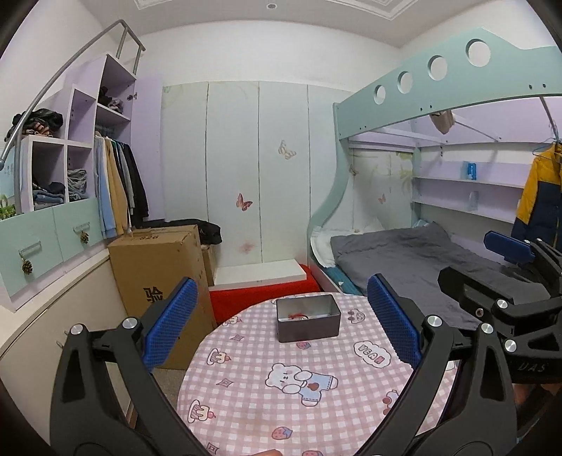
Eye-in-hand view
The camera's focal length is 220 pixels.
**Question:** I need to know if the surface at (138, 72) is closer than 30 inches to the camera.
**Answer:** No

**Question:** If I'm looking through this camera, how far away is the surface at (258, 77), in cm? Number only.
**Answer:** 147.6

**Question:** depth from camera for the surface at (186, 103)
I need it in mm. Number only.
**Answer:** 1388

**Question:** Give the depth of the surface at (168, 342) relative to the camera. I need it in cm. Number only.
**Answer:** 7.6

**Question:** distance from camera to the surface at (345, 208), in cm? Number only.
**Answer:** 178.4

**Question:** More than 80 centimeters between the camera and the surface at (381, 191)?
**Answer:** Yes

